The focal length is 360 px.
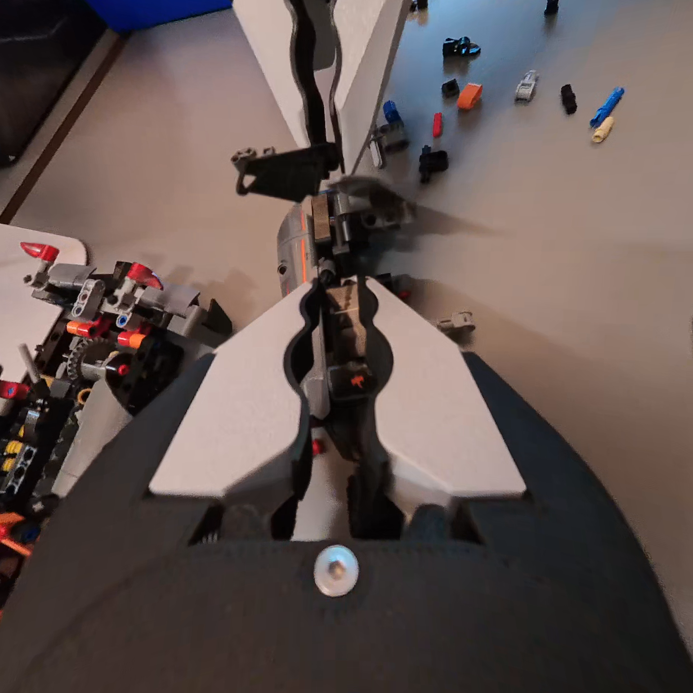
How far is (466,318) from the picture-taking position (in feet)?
0.510

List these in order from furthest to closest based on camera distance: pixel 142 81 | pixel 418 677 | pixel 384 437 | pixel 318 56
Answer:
pixel 142 81 → pixel 318 56 → pixel 384 437 → pixel 418 677

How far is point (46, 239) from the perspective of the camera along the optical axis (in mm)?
268

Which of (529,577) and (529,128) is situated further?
(529,128)

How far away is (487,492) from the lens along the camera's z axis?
0.065 metres

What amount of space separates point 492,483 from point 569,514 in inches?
0.47

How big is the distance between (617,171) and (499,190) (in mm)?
52

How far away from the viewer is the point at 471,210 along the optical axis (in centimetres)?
18.3

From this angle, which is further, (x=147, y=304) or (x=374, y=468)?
(x=147, y=304)

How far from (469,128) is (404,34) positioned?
102 mm

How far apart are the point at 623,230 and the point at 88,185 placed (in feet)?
1.189

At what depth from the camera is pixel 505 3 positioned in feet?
0.709

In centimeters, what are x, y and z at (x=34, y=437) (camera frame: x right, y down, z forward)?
(-14.4, 4.1, 16.9)

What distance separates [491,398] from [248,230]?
0.613 feet

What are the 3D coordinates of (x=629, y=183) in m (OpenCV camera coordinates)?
(0.131, -0.076, 0.165)

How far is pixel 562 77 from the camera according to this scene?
190 millimetres

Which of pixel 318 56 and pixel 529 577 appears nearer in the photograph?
pixel 529 577

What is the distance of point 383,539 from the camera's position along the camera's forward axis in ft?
0.501

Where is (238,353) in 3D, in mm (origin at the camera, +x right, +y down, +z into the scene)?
(-28, 1, 94)

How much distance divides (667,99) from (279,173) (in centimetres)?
19.9

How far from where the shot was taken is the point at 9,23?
0.955ft

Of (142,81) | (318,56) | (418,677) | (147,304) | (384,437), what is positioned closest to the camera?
(418,677)

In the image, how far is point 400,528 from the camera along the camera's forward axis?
0.152 m
